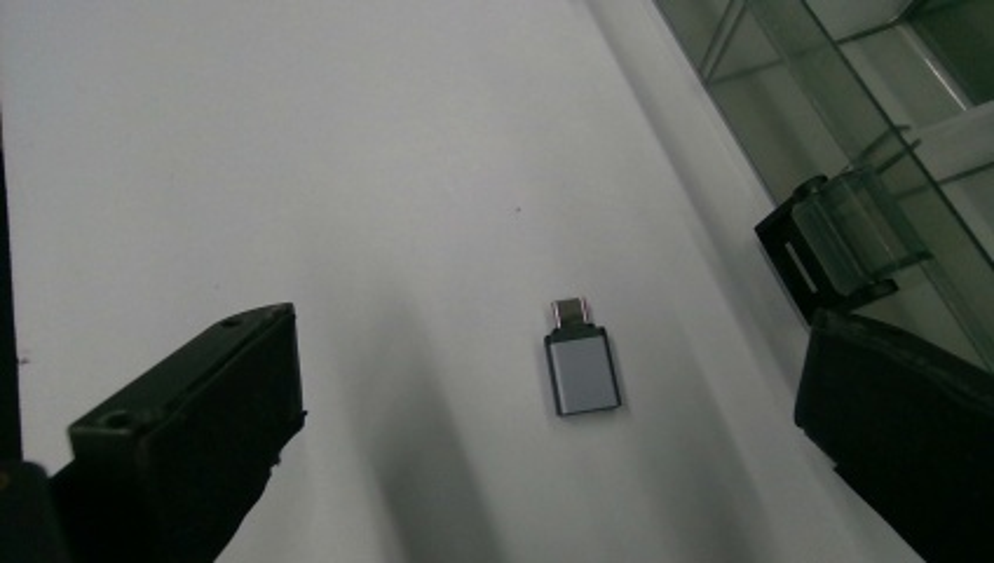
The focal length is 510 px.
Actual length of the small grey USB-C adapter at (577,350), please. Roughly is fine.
26 millimetres
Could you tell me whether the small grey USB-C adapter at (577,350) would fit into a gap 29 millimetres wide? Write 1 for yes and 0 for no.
1
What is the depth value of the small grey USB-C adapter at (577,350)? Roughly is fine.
116 millimetres
